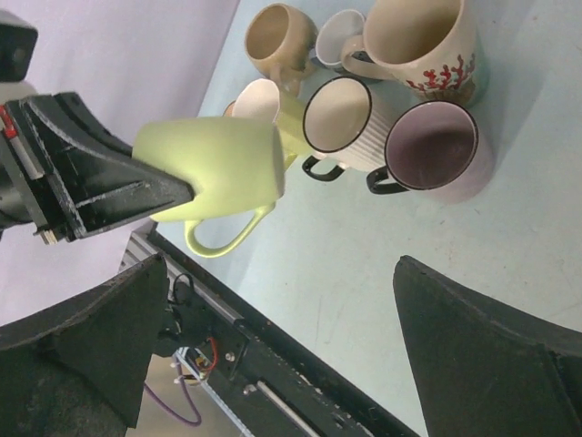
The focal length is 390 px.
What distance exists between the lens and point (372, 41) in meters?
0.373

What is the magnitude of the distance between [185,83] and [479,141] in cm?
63.6

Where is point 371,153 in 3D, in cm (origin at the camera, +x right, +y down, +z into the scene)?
(9.1, -7.4, 44.7)

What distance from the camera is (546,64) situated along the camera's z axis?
400 millimetres

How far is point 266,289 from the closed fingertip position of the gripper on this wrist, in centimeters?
44.3

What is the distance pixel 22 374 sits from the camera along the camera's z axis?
0.064 metres

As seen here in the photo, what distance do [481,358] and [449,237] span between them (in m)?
0.371

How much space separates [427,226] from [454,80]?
158 millimetres

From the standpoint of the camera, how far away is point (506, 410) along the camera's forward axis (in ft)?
0.250

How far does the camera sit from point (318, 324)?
1.697ft

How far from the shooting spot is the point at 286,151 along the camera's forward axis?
528 mm

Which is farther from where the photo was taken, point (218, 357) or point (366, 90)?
point (218, 357)

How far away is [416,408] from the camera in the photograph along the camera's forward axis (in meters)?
0.425

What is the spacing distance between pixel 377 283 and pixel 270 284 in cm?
17.1

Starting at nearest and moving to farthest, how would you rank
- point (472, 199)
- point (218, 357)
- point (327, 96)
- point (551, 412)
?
point (551, 412) < point (472, 199) < point (327, 96) < point (218, 357)

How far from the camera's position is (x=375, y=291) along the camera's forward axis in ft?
1.561

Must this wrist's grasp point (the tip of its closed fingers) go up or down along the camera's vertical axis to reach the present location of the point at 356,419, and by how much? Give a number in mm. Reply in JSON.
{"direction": "down", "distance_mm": 220}

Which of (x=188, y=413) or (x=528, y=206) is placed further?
(x=188, y=413)

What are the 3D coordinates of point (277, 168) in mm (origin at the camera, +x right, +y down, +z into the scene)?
(-10, -37, 294)

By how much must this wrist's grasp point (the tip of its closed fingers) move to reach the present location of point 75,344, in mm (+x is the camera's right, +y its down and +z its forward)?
(-41, 10, -68)

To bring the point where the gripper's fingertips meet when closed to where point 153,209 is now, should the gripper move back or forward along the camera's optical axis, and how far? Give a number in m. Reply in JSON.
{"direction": "forward", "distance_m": 0.131}

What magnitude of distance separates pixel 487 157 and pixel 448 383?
1.105ft

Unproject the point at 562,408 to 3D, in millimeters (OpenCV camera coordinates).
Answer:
(43, 30, 61)

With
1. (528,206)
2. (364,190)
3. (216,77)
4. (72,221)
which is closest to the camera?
(72,221)

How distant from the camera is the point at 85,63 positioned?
0.664 m

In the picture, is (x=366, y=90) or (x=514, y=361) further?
(x=366, y=90)

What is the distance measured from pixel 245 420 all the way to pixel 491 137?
0.492 m
